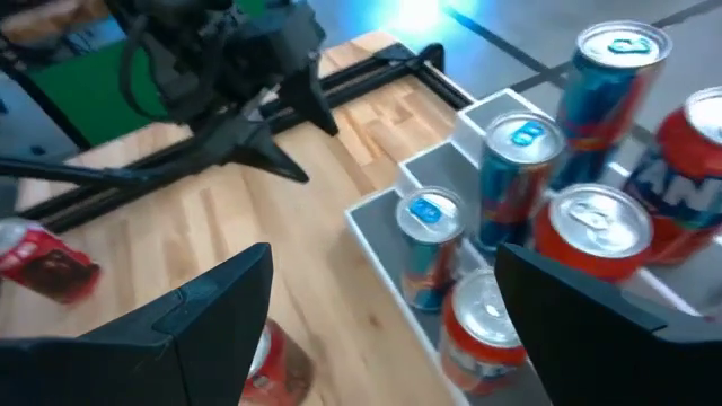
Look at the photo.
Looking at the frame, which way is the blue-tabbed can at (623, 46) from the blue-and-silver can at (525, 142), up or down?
up

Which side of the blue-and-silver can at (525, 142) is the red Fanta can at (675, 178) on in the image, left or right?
right

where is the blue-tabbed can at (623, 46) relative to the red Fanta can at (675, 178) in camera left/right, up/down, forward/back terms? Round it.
1 in left, 3 in up, 1 in forward

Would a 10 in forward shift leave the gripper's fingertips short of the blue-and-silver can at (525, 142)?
no

